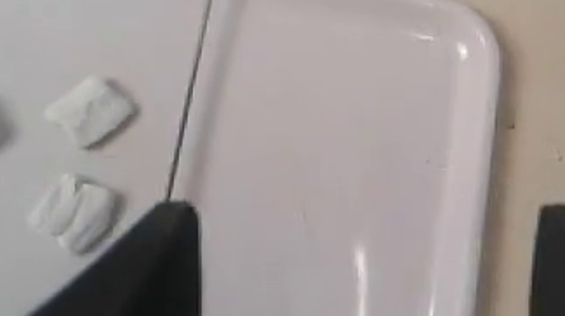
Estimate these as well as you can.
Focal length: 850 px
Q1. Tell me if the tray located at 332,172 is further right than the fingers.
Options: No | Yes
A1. No

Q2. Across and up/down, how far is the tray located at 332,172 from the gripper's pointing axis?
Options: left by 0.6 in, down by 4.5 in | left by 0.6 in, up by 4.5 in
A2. left by 0.6 in, down by 4.5 in

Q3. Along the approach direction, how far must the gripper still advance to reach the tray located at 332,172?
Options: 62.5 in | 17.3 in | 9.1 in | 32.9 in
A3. 9.1 in

